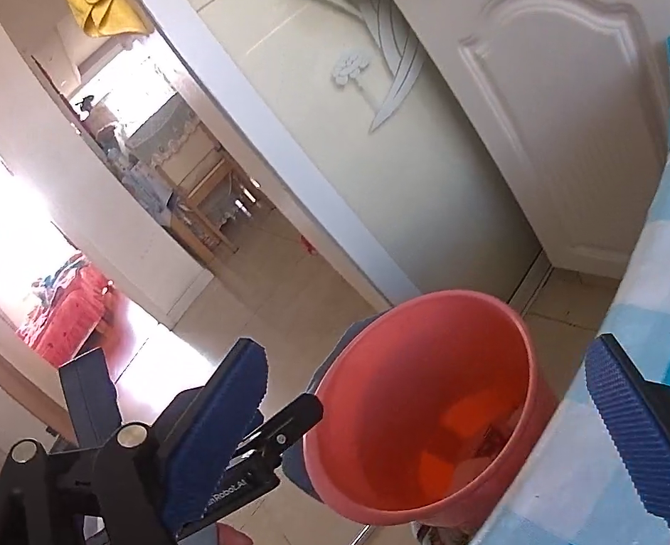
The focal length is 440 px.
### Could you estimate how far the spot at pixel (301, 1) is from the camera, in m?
Roughly 0.580 meters from the viewpoint.

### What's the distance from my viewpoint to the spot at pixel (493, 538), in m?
Around 0.154 meters.

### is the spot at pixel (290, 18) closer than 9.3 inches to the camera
no

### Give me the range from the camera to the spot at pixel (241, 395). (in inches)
Somewhere near 4.1 inches.

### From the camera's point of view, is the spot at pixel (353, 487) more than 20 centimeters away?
yes

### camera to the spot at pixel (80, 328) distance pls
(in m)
About 3.424 meters from the camera.

